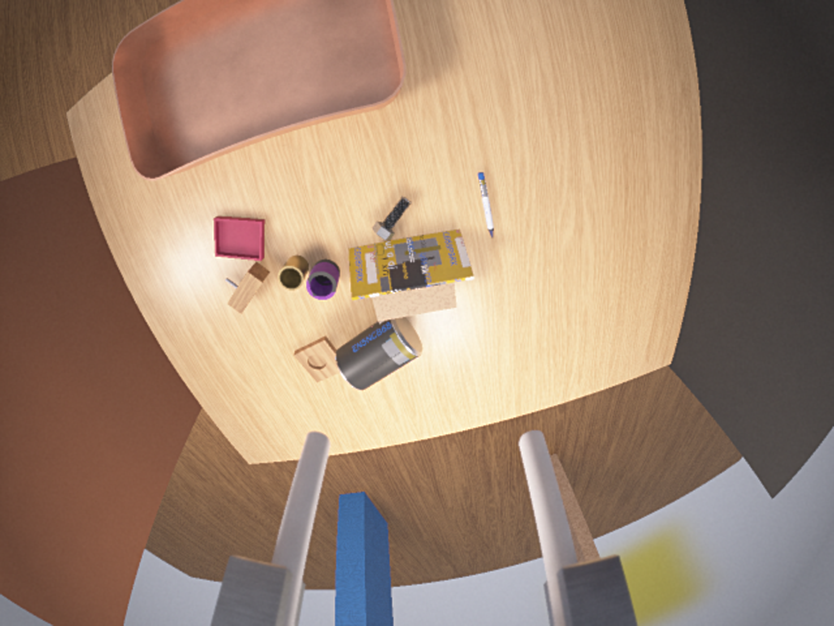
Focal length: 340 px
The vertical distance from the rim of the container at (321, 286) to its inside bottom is 1.6 inches.
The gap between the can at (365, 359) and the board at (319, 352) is 0.5 inches.
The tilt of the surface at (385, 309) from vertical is 90°.
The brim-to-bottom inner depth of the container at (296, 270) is 1.5 inches.
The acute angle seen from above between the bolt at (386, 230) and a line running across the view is 53°.
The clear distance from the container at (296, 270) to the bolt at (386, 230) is 4.0 inches.
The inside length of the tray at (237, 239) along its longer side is 2.6 inches.
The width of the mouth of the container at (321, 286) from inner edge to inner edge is 1.2 inches.
